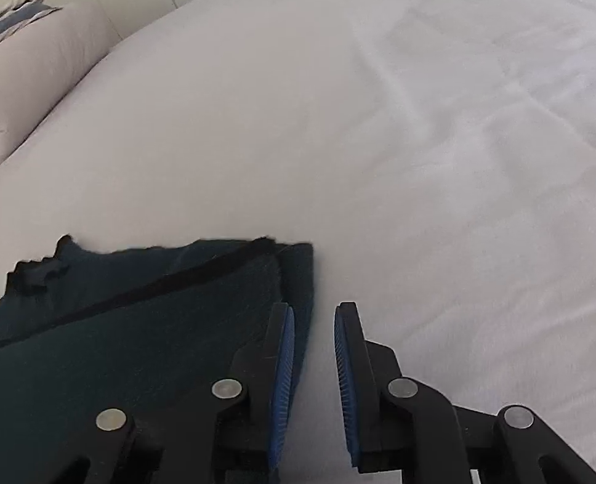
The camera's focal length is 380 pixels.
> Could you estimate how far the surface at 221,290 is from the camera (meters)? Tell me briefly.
The surface at 221,290 is at a depth of 0.212 m.
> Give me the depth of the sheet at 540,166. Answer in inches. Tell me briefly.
The sheet at 540,166 sits 6.8 in from the camera.
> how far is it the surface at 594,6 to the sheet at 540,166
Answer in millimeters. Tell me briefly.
Taking depth into account, the surface at 594,6 and the sheet at 540,166 are 251 mm apart.
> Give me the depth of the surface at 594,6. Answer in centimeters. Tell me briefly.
The surface at 594,6 lies at roughly 23.2 cm from the camera.
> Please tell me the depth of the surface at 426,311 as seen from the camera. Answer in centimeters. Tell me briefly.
From where the picture was taken, the surface at 426,311 is about 16.0 cm away.
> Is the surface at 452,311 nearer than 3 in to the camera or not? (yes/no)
no
